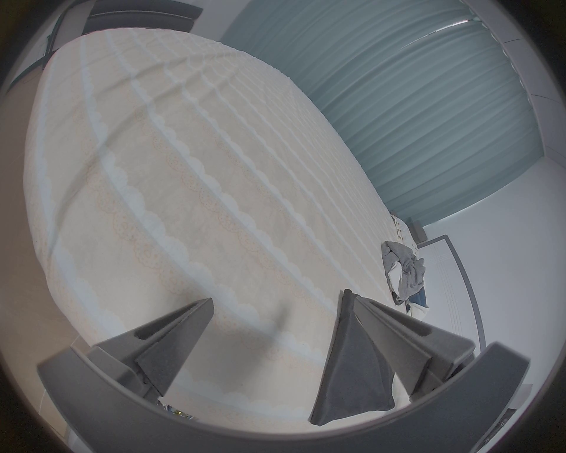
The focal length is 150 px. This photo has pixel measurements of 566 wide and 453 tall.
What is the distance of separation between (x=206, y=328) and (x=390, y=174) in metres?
1.75

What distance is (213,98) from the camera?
0.21 m

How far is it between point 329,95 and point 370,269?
154.7 centimetres

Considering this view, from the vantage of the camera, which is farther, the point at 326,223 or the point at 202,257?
the point at 326,223

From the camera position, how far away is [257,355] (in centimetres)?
11.6

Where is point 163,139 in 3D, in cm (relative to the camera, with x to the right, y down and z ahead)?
(-13.4, -9.9, 13.1)

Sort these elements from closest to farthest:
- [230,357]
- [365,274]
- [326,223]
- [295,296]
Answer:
[230,357], [295,296], [326,223], [365,274]

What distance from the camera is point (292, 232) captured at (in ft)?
0.71

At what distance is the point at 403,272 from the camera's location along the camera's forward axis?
47.3 cm

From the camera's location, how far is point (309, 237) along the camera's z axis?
0.780 ft

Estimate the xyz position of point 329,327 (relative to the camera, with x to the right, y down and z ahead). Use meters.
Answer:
(0.069, 0.147, 0.191)

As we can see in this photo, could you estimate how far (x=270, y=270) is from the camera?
0.17 m

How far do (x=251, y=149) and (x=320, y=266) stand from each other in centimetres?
21.4

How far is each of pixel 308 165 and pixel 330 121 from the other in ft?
4.34

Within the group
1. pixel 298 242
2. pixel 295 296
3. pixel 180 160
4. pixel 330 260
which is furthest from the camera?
pixel 330 260

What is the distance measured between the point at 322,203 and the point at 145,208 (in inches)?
11.64

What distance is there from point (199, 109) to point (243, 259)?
9.14 inches

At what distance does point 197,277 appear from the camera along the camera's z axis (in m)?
0.11

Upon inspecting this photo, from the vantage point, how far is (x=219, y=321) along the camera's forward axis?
0.11m

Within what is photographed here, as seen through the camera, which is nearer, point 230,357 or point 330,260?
point 230,357

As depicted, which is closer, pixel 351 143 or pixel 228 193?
pixel 228 193

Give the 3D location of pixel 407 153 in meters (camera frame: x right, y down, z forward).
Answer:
(1.186, -0.685, 1.101)

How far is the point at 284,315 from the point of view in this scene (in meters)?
0.15
